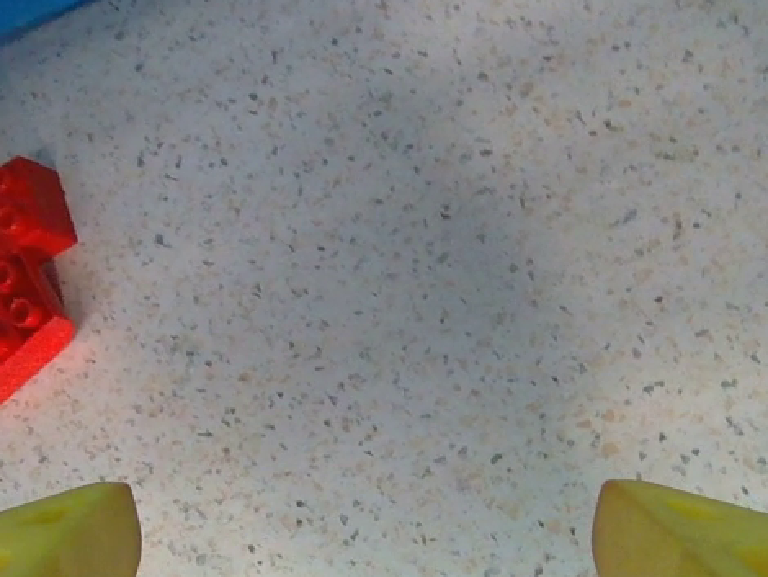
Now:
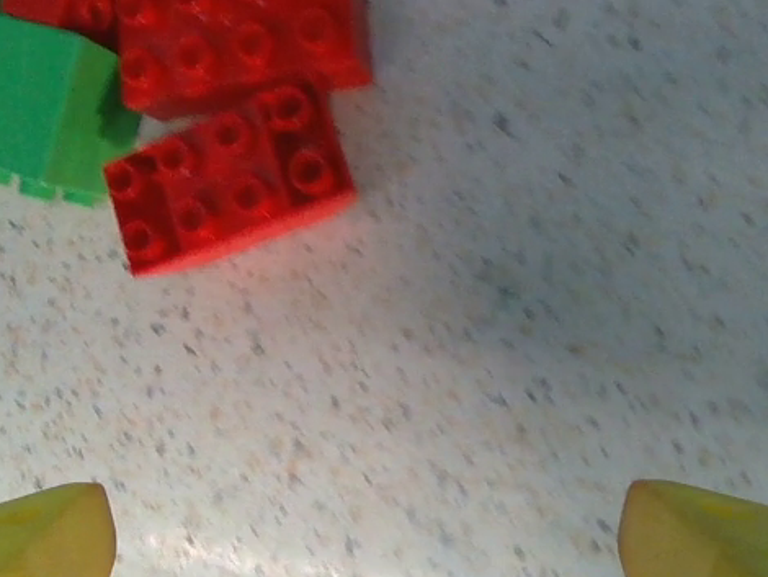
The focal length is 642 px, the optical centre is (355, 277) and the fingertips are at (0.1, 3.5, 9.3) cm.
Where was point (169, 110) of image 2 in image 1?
out of view
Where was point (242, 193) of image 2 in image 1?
out of view
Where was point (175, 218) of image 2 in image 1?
out of view
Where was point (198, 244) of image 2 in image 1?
out of view
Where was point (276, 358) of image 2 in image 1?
[57, 461]
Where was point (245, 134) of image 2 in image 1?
out of view
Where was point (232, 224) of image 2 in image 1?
out of view
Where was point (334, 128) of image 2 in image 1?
[54, 280]
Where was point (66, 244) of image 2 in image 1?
out of view
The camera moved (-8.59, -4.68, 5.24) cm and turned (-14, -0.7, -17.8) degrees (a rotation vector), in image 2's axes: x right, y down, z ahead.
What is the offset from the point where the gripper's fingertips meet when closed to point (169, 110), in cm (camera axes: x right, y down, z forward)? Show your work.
In image 1: out of view, so can't triangulate
Depth by eye: about 17.1 cm
Right of the camera = (x - centre x) * depth / focal length = (169 - 355) * 17.1 / 642 = -5.0 cm
Down from the camera = (y - centre y) * depth / focal length = (110 - 277) * 17.1 / 642 = -4.4 cm
Offset = (right, down, depth) - fingertips = (-5.0, -4.4, 17.1) - (0.1, 3.5, 9.3) = (-5.1, -7.9, 7.8) cm
Between the fingers? no
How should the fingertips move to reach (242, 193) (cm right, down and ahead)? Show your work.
In image 1: out of view, so can't triangulate
Depth by eye: about 15.4 cm
Right of the camera = (x - centre x) * depth / focal length = (242 - 355) * 15.4 / 642 = -2.7 cm
Down from the camera = (y - centre y) * depth / focal length = (193 - 277) * 15.4 / 642 = -2.0 cm
Offset = (right, down, depth) - fingertips = (-2.7, -2.0, 15.4) - (0.1, 3.5, 9.3) = (-2.8, -5.5, 6.1) cm
Between the fingers? no
